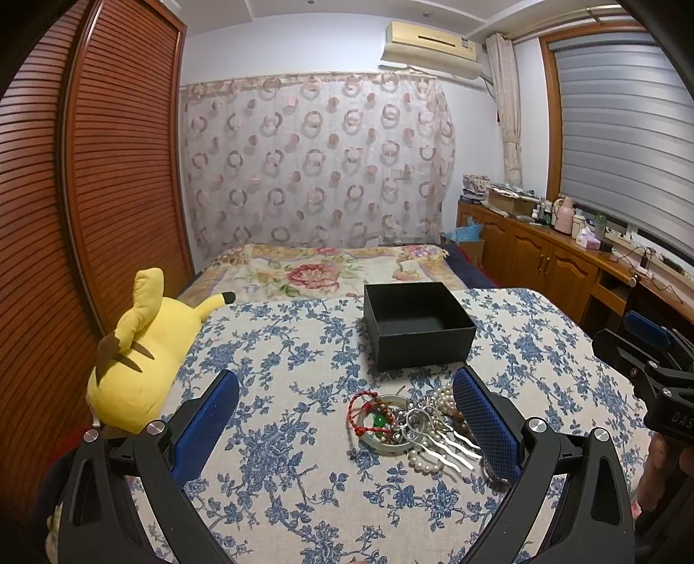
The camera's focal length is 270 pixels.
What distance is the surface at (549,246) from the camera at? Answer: 48.3 in.
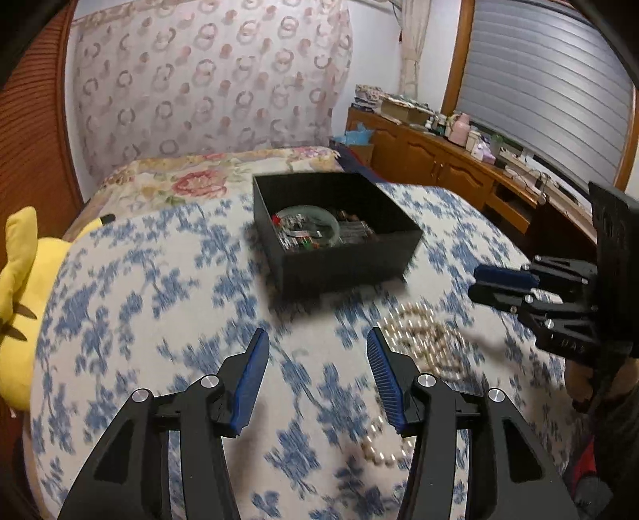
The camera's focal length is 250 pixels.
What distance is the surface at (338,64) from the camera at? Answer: 60.5 in.
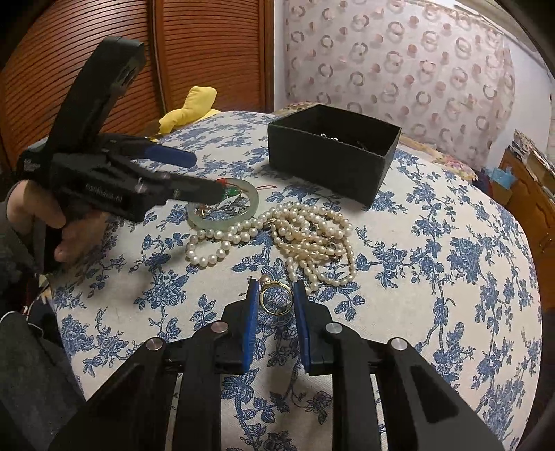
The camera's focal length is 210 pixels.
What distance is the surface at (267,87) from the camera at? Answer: 47.3 in.
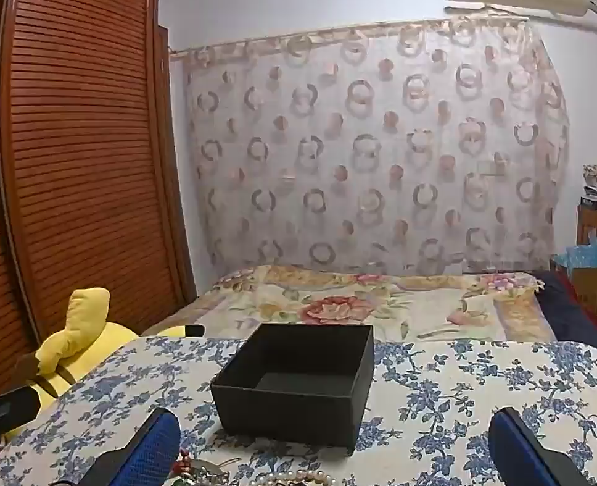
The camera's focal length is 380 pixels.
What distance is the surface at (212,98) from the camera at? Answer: 90.5 in.
